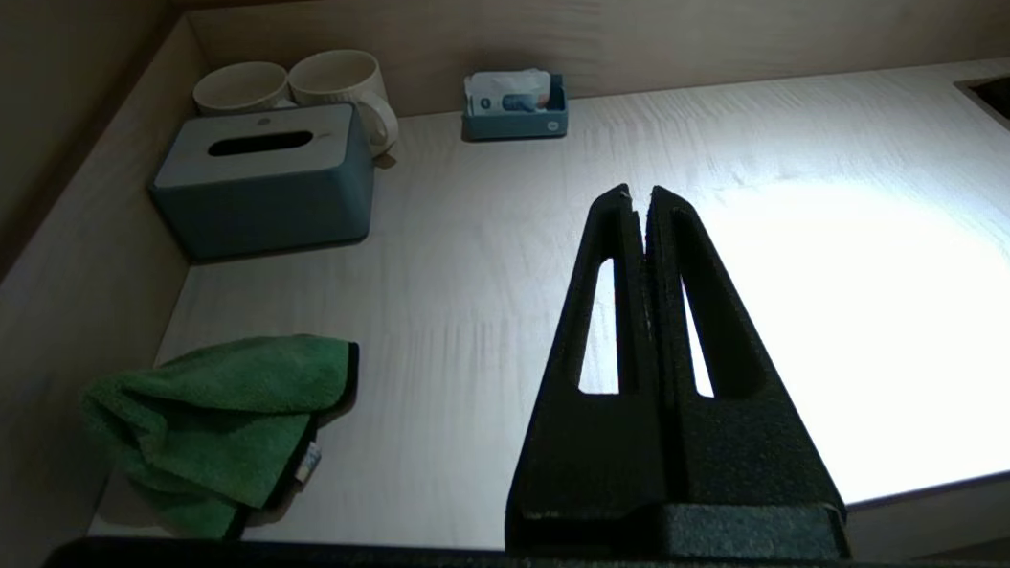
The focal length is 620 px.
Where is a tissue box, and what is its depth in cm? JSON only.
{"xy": [261, 174], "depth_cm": 51.3}
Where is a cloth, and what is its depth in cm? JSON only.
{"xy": [224, 419], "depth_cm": 39.8}
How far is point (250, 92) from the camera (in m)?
0.619
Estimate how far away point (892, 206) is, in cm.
62.4
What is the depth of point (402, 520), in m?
0.401
